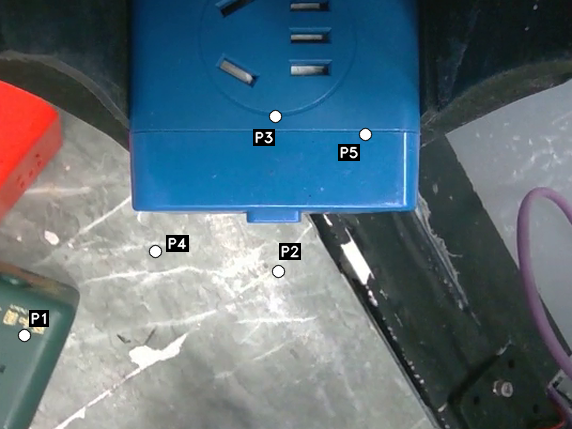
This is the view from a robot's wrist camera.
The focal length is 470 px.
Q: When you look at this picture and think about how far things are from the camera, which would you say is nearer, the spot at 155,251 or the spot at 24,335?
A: The spot at 24,335
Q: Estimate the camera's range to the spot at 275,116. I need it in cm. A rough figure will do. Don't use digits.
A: Nine centimetres
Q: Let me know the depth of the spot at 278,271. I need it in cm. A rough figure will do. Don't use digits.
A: Twenty-eight centimetres
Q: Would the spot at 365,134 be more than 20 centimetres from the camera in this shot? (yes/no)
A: No
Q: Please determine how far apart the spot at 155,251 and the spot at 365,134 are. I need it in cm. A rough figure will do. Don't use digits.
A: Nineteen centimetres
